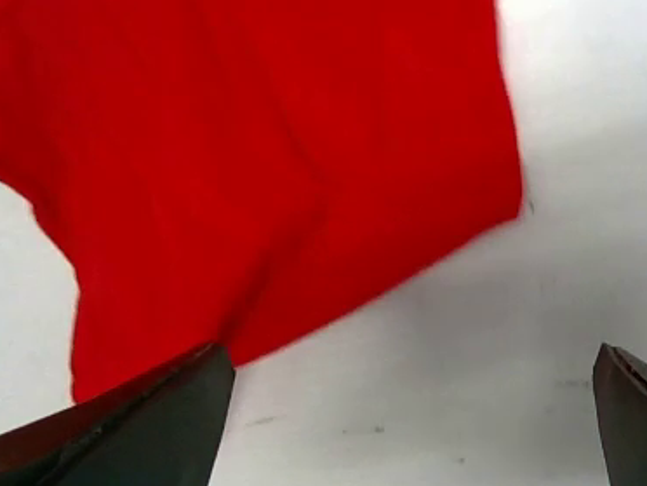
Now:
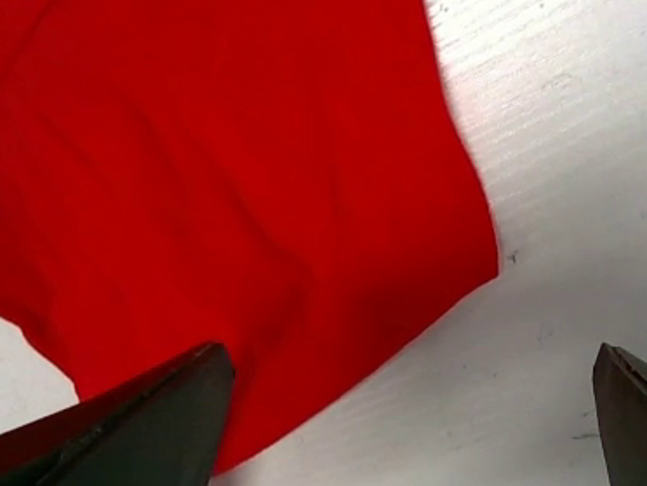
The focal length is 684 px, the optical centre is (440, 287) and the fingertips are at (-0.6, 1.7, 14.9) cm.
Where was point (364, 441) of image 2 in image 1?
[355, 363]
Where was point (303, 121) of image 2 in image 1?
[357, 41]
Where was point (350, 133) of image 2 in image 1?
[401, 60]
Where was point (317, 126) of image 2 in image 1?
[370, 48]
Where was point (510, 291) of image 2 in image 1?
[522, 236]
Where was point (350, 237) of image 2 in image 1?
[382, 161]
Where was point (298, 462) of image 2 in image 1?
[287, 376]
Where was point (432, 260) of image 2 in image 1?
[456, 194]
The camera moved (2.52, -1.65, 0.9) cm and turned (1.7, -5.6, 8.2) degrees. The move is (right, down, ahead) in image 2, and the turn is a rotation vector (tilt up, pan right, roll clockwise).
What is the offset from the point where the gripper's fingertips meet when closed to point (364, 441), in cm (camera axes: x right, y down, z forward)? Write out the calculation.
Match in image 1: (355, 363)
Lens distortion: small
Without the rotation = (355, 363) rotated by (-1.7, 5.6, -8.2) degrees = (435, 390)
Parallax in x = 435 - 364 = 71 px
Pixels from centre = 435 - 440 = -5 px
Depth = (focal length * move right - pixels from centre * move ahead) / parallax = (684 * 2.52 - (-5) * 0.9) / 71 = (1723.68 - (-4.5)) / 71 = 1728.18 / 71 = 24.3 cm
Right of the camera = (x - centre x) * depth / focal length = (364 - 440) * 24.3 / 684 = -2.7 cm
Down from the camera = (y - centre y) * depth / focal length = (441 - 287) * 24.3 / 684 = 5.5 cm
Offset = (right, down, depth) - fingertips = (-2.7, 5.5, 24.3) - (-0.6, 1.7, 14.9) = (-2.1, 3.8, 9.4) cm
Between the fingers? no
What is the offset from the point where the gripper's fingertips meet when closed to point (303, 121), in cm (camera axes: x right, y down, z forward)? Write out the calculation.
Match in image 1: (357, 41)
Lens distortion: small
Without the rotation = (357, 41) rotated by (-1.7, 5.6, -8.2) degrees = (392, 75)
Parallax in x = 392 - 303 = 89 px
Pixels from centre = 392 - 440 = -48 px
Depth = (focal length * move right - pixels from centre * move ahead) / parallax = (684 * 2.52 - (-48) * 0.9) / 89 = (1723.68 - (-43.2)) / 89 = 1766.88 / 89 = 19.9 cm
Right of the camera = (x - centre x) * depth / focal length = (303 - 440) * 19.9 / 684 = -4.0 cm
Down from the camera = (y - centre y) * depth / focal length = (121 - 287) * 19.9 / 684 = -4.8 cm
Offset = (right, down, depth) - fingertips = (-4.0, -4.8, 19.9) - (-0.6, 1.7, 14.9) = (-3.4, -6.5, 5.0) cm
Between the fingers? no
